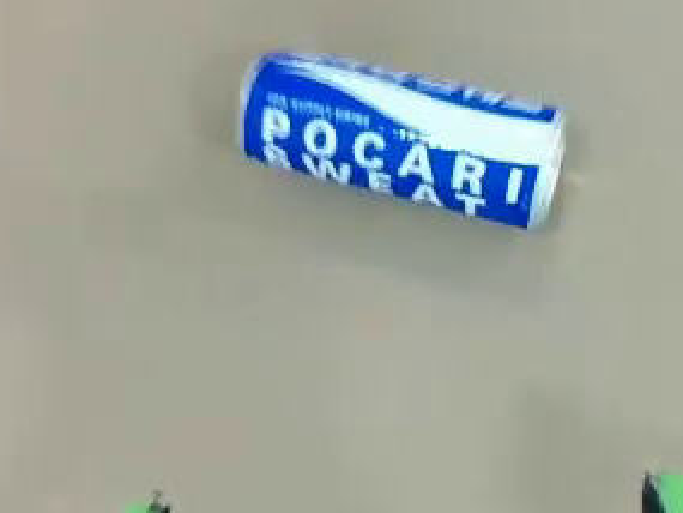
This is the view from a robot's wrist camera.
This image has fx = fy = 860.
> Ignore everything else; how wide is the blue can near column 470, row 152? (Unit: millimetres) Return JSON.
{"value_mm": 50}
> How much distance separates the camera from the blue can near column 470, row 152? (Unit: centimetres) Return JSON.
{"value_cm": 33.3}
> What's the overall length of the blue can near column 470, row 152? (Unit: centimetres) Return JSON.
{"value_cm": 13.3}
